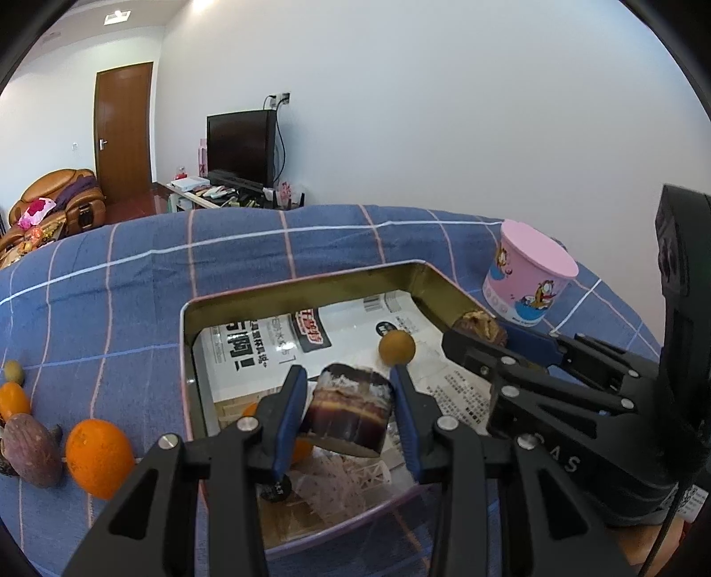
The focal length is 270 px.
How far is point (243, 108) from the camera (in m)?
1.373
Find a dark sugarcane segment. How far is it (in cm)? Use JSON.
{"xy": [349, 415], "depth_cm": 8.8}
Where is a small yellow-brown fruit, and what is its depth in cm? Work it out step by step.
Location: (397, 349)
Opposite edges: (377, 351), (415, 344)
Span in the image = √((415 - 377)² + (351 - 344)²) = 39 px
Physical span ≈ 2.7 cm
Distance from the camera = focal length × physical span / span in the image = 270 × 2.7 / 39 = 18.7 cm
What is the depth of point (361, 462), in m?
0.133
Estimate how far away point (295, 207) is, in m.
1.186
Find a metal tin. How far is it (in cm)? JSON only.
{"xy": [310, 284], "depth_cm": 19.9}
